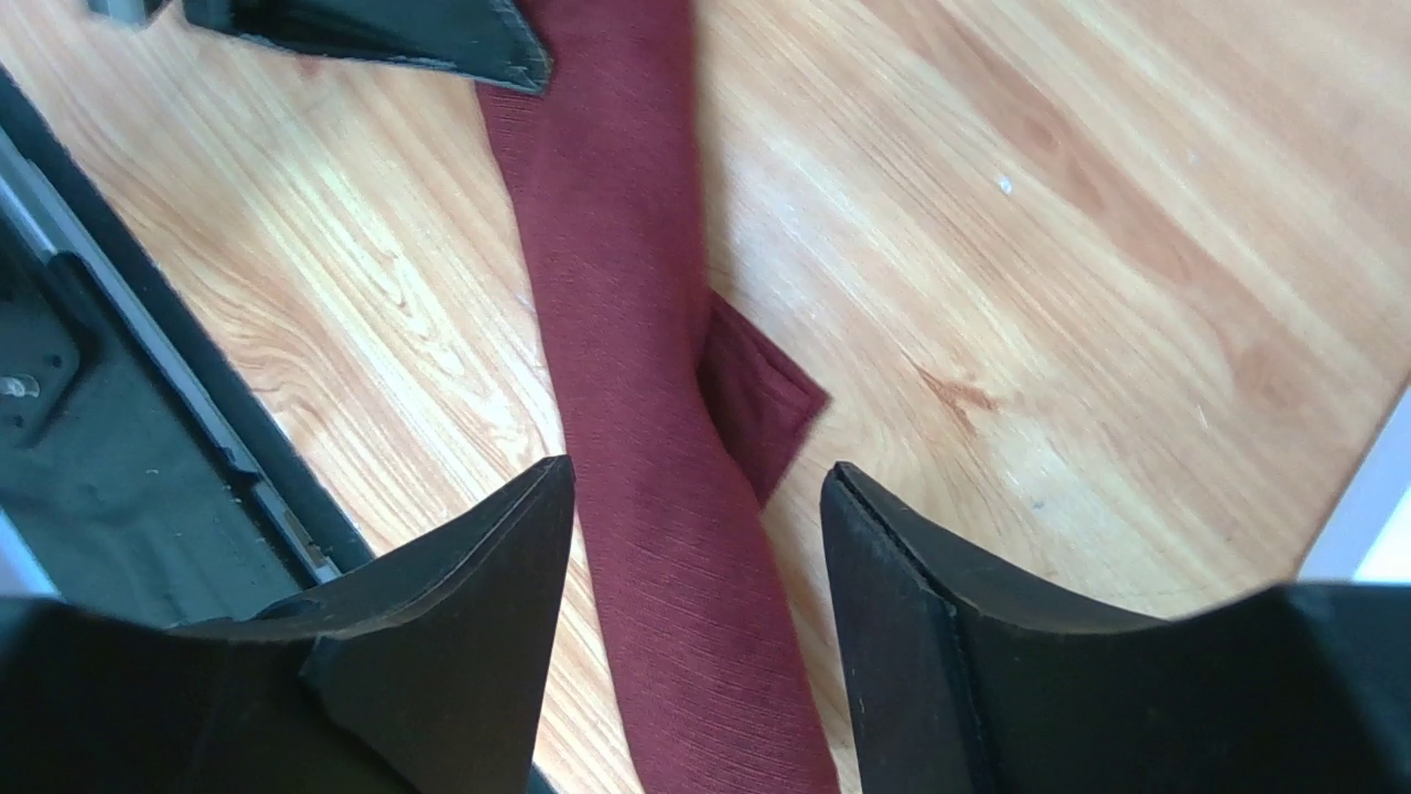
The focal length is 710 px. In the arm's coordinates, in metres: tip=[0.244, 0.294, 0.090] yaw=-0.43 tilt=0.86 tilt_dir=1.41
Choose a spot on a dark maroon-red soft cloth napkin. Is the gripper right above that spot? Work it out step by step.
Dark maroon-red soft cloth napkin: at (688, 404)
Spot straight below the gripper: (769, 433)
Offset right in the picture ~ -0.020 m
Offset up in the picture ~ 0.011 m
Picture right, in the arm's axes = (cos(yaw), sin(yaw)) = (cos(-0.43), sin(-0.43)) = (0.909, -0.417)
Picture up, in the arm's axes = (-sin(yaw), cos(yaw)) = (0.417, 0.909)
Move = offset right * picture right + offset up * picture up = -0.020 * (0.909, -0.417) + 0.011 * (0.417, 0.909) = (-0.014, 0.018) m
New position = tip + move = (0.244, 0.294) + (-0.014, 0.018) = (0.230, 0.312) m
Distance to move = sqrt((-0.014)**2 + 0.018**2) = 0.023 m
Lined up (within 0.02 m)? 0.023 >= 0.02, so no
